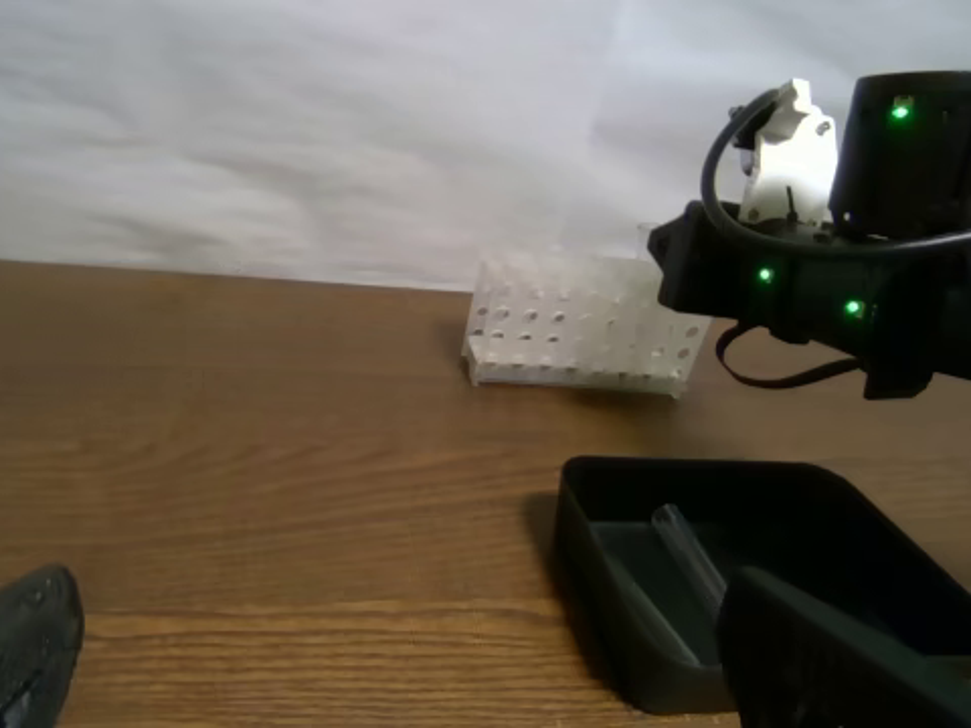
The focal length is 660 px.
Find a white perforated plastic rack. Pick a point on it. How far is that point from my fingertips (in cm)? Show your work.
Where the fingertips would meet: at (396, 608), depth ≈ 9.6 cm
White perforated plastic rack: at (573, 326), depth ≈ 48.9 cm
Forward = object depth − fingertip depth = 48.9 − 9.6 = 39.3 cm
Right of the fingertips ≈ 13.3 cm
Down from the fingertips ≈ -6.5 cm
Straight-line distance = √(forward² + right² + down²) = √(39.3² + 13.3² + (-6.5)²) = 42.0 cm
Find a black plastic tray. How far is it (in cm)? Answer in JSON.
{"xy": [783, 518], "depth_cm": 39.7}
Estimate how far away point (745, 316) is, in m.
0.370
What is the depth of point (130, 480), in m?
0.369
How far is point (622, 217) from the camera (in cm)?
64.7
